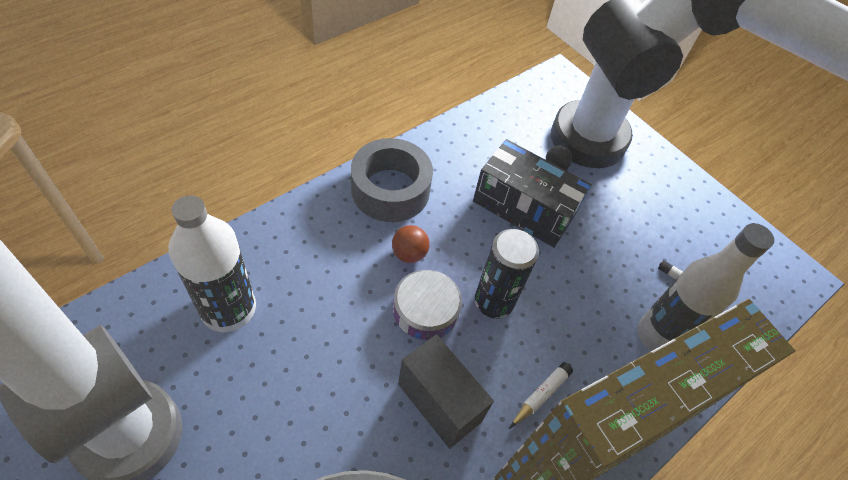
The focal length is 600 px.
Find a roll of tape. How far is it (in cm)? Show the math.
Pixel: (396, 161)
Edge pixels: (392, 138), (392, 221)
Span in the image = 221 - 138 = 83 px
True span ~ 12.3 cm
Depth = focal length * true span / span in the image = 600 * 12.3 / 83 = 88.9 cm
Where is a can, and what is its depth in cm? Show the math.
Pixel: (506, 272)
Edge pixels: (485, 264), (525, 283)
Span in the image = sqrt((525 - 485)**2 + (283 - 264)**2) = 44 px
True span ~ 5.1 cm
Depth = focal length * true span / span in the image = 600 * 5.1 / 44 = 69.5 cm
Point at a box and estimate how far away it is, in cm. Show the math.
Pixel: (530, 192)
Edge pixels: (484, 165), (574, 216)
Span in the image = sqrt((574 - 484)**2 + (216 - 165)**2) = 103 px
True span ~ 13.7 cm
Depth = focal length * true span / span in the image = 600 * 13.7 / 103 = 79.8 cm
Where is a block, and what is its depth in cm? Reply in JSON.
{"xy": [443, 391], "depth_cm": 62.8}
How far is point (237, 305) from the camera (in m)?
0.69
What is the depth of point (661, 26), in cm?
75.4
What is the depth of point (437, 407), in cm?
62.8
